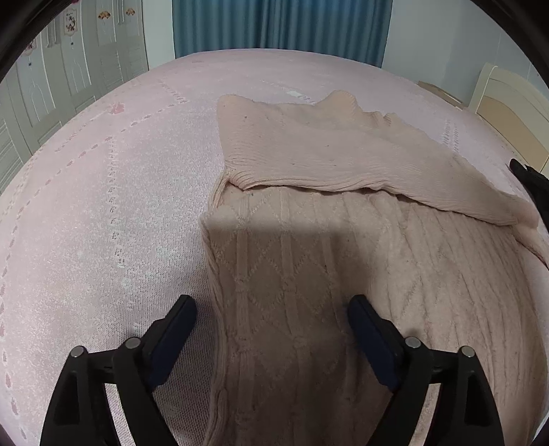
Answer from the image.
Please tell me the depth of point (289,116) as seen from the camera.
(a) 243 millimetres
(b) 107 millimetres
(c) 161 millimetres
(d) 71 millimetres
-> (a)
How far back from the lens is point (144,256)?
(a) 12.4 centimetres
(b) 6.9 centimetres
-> (a)
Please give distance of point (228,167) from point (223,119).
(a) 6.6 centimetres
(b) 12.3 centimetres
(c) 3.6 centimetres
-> (a)
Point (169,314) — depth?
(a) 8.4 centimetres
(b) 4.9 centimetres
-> (a)
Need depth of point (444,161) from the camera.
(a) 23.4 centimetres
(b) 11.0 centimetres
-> (a)
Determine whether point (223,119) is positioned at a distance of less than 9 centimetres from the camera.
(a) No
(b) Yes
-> (a)
